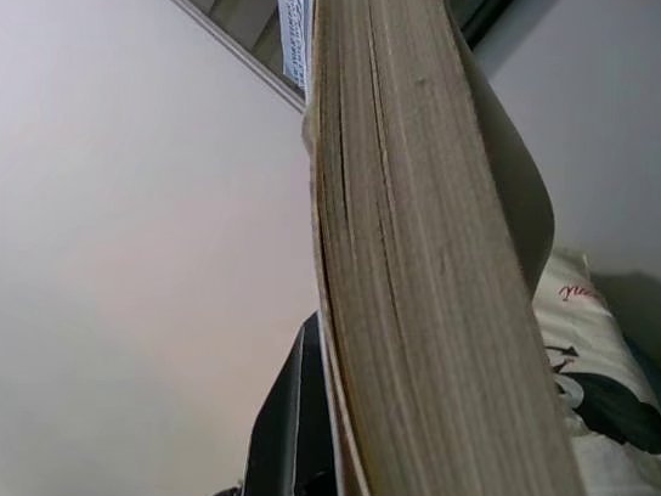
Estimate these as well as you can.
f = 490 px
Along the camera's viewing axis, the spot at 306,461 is 69 millimeters out.
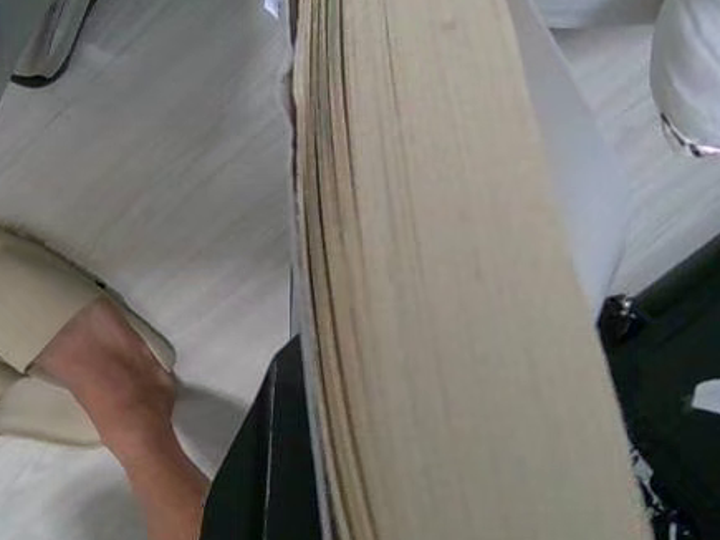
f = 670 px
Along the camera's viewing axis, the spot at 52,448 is 697 millimeters out.
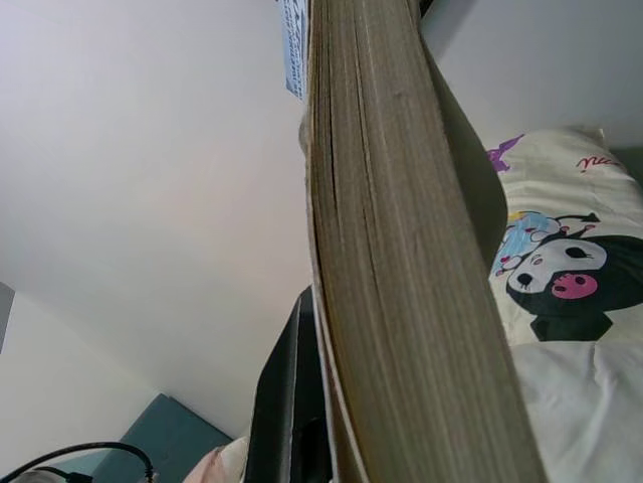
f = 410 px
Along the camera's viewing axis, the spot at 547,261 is 455 millimeters out.
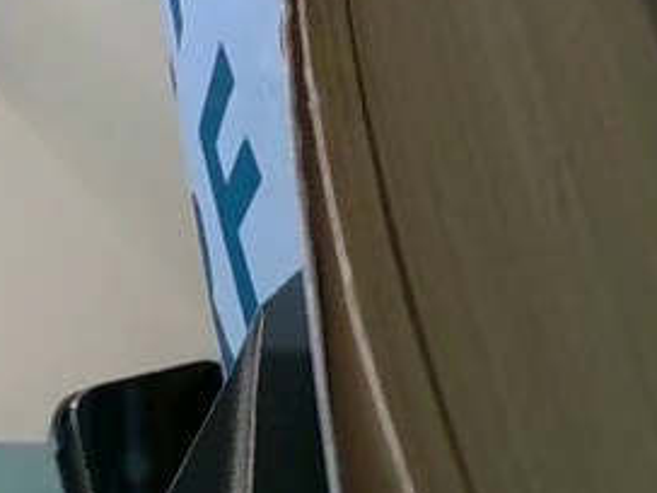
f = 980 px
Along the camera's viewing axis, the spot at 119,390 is 238 millimeters out.
